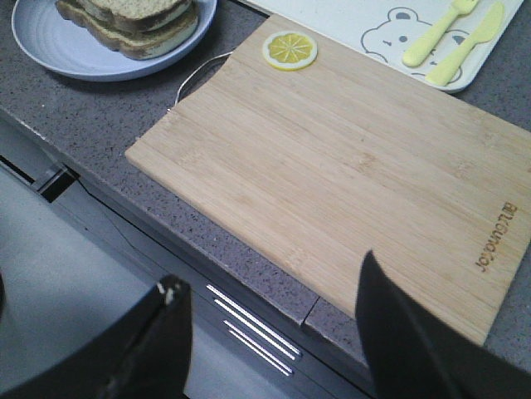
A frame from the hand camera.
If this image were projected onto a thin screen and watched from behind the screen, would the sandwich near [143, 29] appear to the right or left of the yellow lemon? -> right
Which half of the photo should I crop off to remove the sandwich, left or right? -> left
